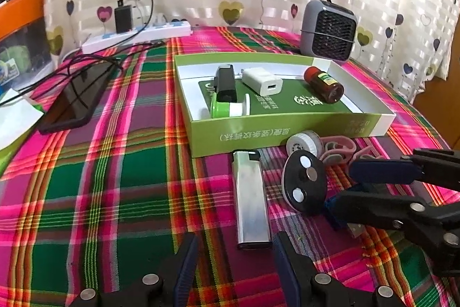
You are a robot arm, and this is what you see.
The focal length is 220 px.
In 'the black phone is ___ the camera than the white power strip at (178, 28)', which phrase, closer to or farther from, would make the sentence wrong?
Answer:
Farther from
If the black phone rolls and bumps the silver lighter, does the silver lighter get pushed right or left as the camera sees it?
Answer:
Right
Starting at the silver lighter in the picture, which horizontal direction leads away from the white power strip, right or left?
Answer:
Right
Which thirds line could the black phone reach without crossing the centre of the frame: right or left?
Answer:
Left
If a grayscale depth render shows close things white and distant things black, which would be blacker, the white power strip or the black phone?
Answer:
The white power strip
